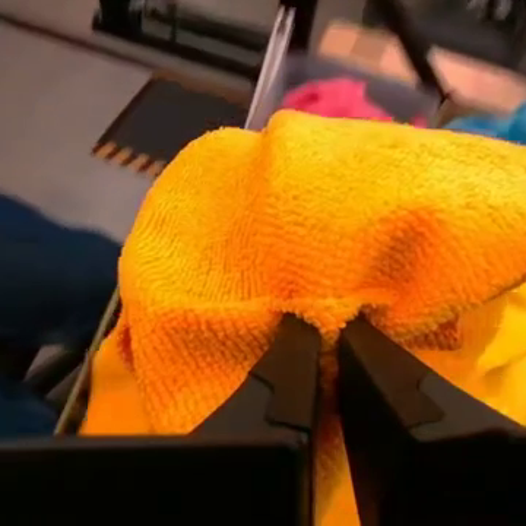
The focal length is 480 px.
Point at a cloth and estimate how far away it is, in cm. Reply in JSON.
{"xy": [322, 218], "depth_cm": 10.8}
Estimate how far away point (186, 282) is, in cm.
11.5
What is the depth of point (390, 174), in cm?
11.4
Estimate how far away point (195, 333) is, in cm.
10.6
